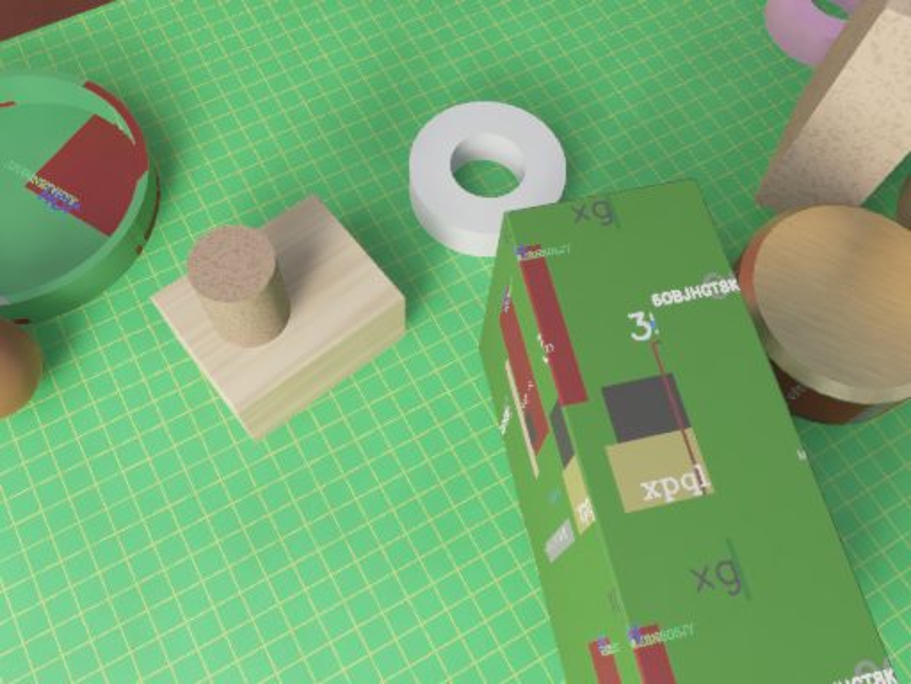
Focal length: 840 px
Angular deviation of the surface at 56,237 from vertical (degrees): 90°
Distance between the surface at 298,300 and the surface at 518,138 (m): 0.122 meters
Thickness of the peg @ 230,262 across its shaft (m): 0.028 meters
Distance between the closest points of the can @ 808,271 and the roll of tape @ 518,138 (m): 0.075 meters
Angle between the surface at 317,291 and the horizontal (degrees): 0°
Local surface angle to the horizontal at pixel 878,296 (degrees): 0°
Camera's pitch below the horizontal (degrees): 67°
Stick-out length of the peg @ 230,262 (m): 0.036 meters
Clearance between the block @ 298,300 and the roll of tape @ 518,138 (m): 0.037 meters
